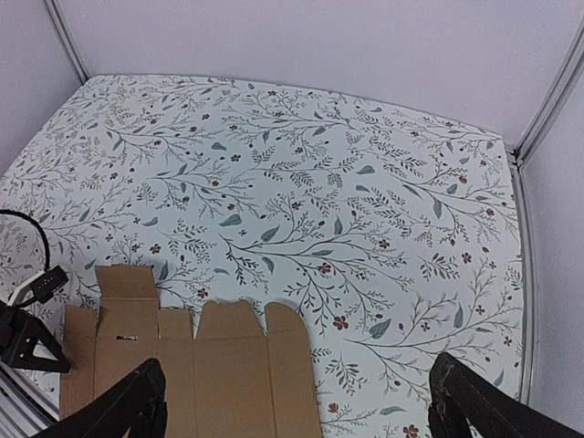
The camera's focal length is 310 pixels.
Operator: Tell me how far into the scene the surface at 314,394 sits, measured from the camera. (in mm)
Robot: 312
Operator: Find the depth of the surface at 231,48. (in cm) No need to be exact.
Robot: 59
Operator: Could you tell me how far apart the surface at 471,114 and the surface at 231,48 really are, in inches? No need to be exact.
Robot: 21
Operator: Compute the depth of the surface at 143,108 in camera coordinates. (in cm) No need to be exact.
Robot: 62
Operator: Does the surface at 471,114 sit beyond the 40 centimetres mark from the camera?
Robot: yes
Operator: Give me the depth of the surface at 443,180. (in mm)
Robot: 478
